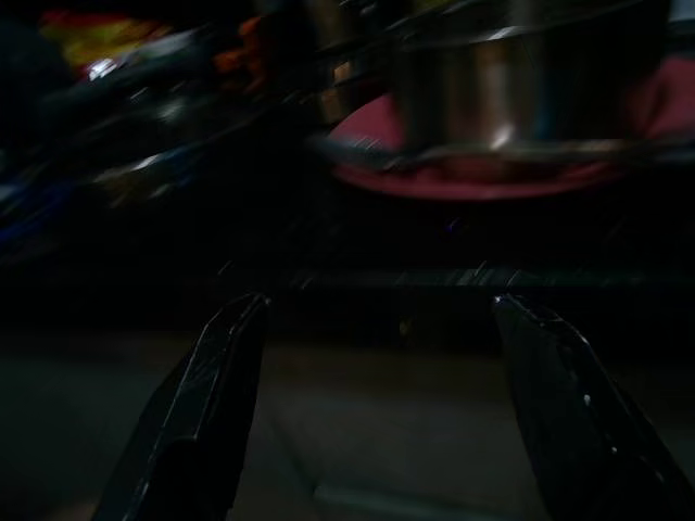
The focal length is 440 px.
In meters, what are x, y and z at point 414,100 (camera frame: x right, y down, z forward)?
(0.032, -0.080, 0.228)

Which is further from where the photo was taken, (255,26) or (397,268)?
(255,26)

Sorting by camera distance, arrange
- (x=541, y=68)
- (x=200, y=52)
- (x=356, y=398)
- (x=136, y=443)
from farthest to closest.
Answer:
(x=200, y=52)
(x=356, y=398)
(x=541, y=68)
(x=136, y=443)

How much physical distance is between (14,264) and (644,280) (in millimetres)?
365

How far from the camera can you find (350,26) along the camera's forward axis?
0.452 meters

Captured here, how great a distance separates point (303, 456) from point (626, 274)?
11.40 inches

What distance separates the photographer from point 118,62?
645 millimetres

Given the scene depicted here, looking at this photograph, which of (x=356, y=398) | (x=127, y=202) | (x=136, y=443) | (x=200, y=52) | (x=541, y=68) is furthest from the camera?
(x=200, y=52)

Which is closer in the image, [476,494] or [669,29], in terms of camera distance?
[669,29]

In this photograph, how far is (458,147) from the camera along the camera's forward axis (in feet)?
0.724

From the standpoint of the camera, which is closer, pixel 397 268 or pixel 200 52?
pixel 397 268

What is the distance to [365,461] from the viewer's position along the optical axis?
13.27 inches

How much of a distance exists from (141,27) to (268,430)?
24.55 inches

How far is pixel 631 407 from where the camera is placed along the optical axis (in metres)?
0.070

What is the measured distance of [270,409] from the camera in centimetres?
33.0

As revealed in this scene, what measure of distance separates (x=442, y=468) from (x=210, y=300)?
202mm

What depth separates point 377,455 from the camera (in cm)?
32.7

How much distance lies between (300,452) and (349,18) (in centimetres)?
41.3

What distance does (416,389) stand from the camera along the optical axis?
0.876 feet

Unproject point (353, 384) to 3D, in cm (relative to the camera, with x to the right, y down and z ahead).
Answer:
(0.1, 8.2, 28.3)

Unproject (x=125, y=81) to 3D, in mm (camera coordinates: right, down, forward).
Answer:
(-256, -197, 498)

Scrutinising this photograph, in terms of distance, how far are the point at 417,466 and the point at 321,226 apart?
19.8 centimetres

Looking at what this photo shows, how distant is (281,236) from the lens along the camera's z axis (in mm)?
241
